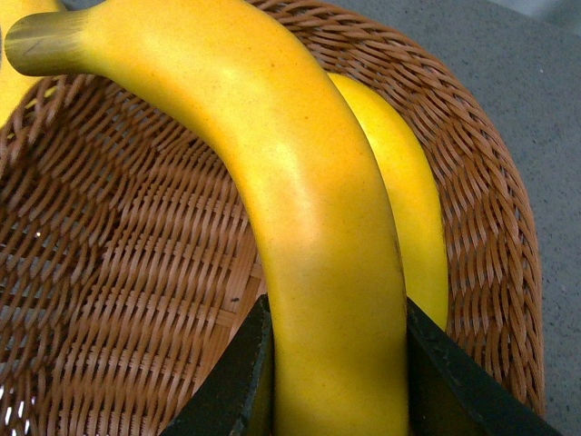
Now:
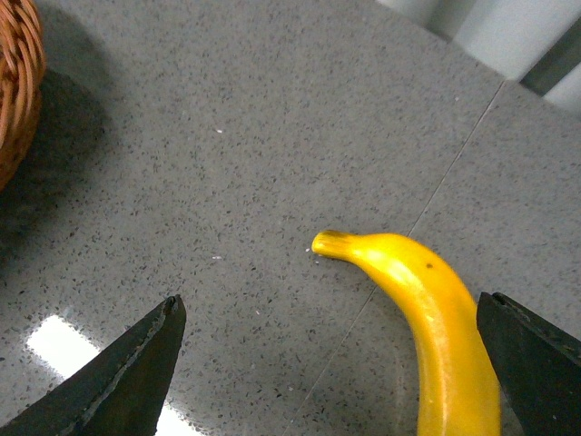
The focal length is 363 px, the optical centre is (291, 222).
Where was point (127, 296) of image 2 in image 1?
out of view
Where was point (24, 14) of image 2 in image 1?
out of view
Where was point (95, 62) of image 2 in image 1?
out of view
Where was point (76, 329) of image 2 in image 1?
out of view
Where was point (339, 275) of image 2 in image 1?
out of view
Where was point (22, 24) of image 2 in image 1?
out of view
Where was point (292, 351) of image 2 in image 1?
out of view
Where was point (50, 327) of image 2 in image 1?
out of view
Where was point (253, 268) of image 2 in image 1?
out of view
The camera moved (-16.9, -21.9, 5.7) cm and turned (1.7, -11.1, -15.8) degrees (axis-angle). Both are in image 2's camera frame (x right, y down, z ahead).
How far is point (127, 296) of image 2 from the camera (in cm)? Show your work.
Match in image 1: out of view, so can't triangulate
Estimated depth ≈ 22.3 cm
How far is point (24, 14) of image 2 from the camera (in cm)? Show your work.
Match in image 1: out of view, so can't triangulate
Estimated depth ≈ 20.5 cm
